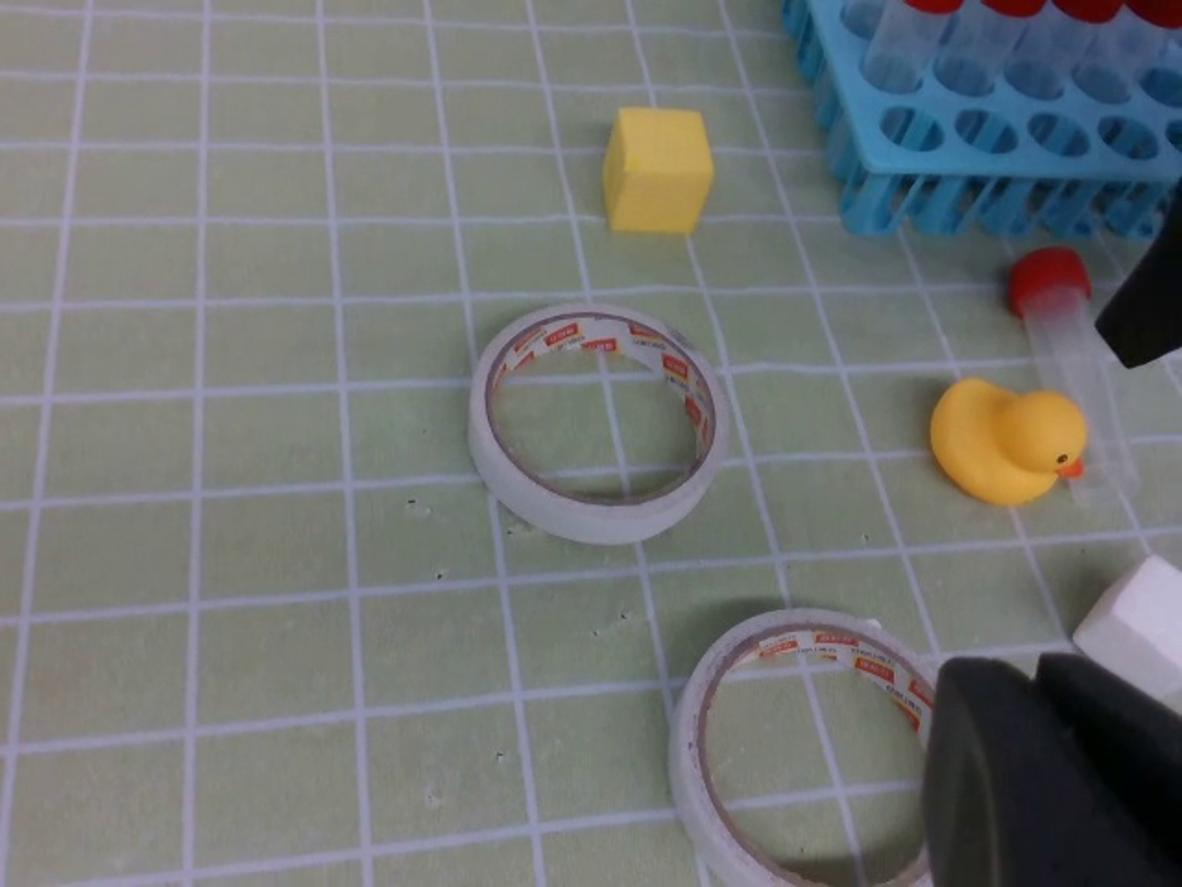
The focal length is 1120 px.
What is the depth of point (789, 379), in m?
0.47
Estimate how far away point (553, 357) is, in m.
0.45
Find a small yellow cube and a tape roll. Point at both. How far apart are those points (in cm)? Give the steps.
Small yellow cube: at (658, 167), depth ≈ 46.9 cm
Tape roll: at (588, 328), depth ≈ 44.7 cm
Gap across the image ≈ 7.5 cm
Depth gap = 46.9 − 44.7 = 2.2 cm
Straight-line distance = √(gap across the image² + depth gap²) = √(7.5² + 2.2²) = 7.8 cm
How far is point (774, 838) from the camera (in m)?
0.36
